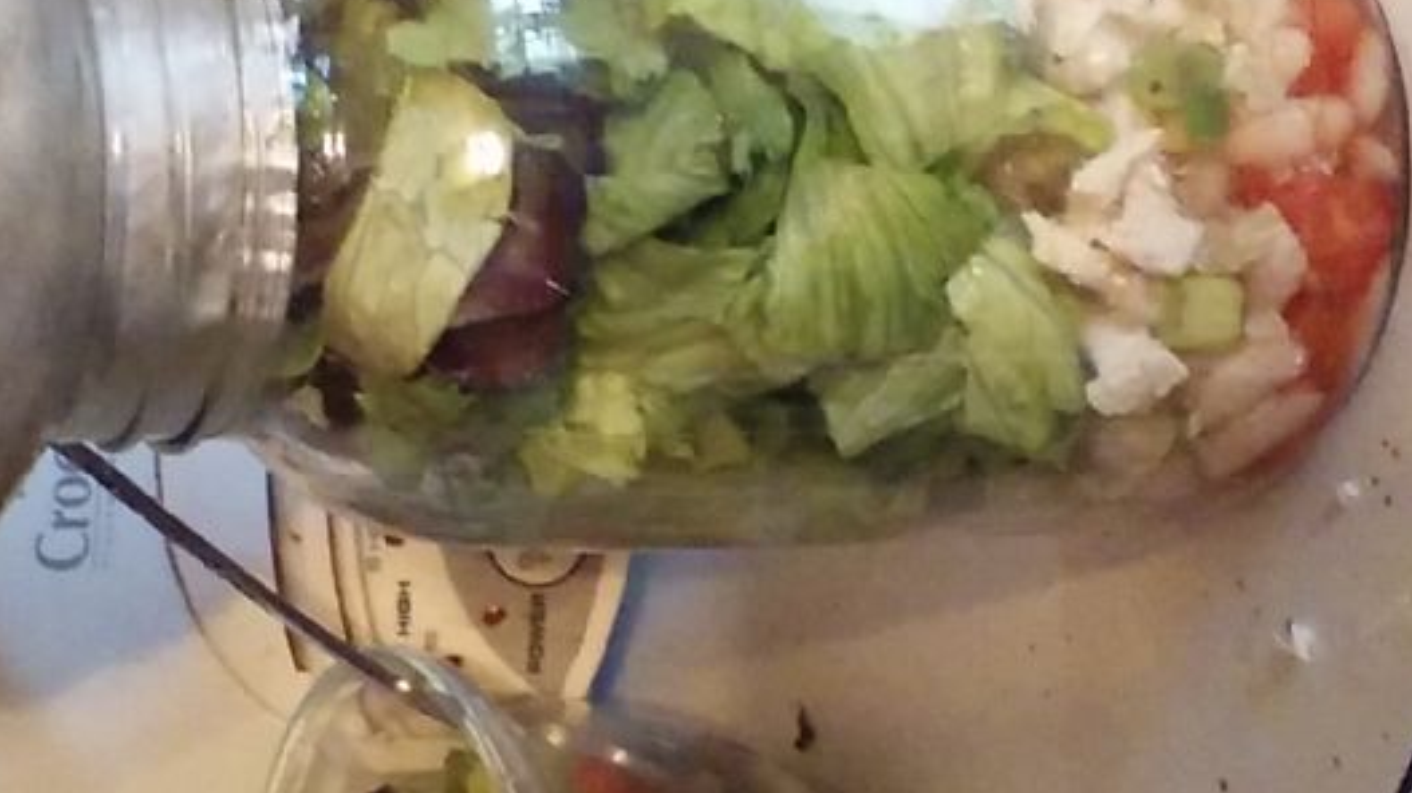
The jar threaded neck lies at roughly 531 millimeters from the camera.
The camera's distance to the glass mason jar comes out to 563 millimeters.
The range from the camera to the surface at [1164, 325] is 584 millimeters.
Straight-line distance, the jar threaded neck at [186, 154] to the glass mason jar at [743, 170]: 93 millimeters.
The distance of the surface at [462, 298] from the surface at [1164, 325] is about 123 millimeters.
